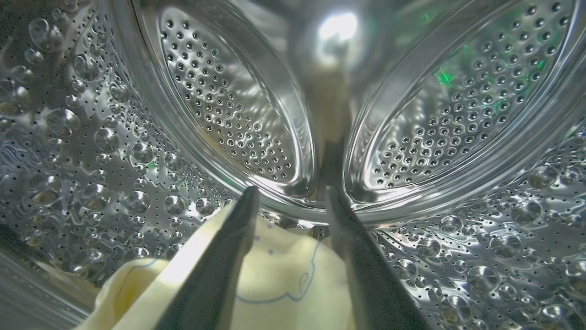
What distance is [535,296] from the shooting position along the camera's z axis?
17.0cm

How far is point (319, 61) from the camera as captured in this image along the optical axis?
22.6cm

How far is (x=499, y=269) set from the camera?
0.651 ft

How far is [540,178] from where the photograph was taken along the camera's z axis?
20.3 cm

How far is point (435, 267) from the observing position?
0.233m

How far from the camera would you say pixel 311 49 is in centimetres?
22.2
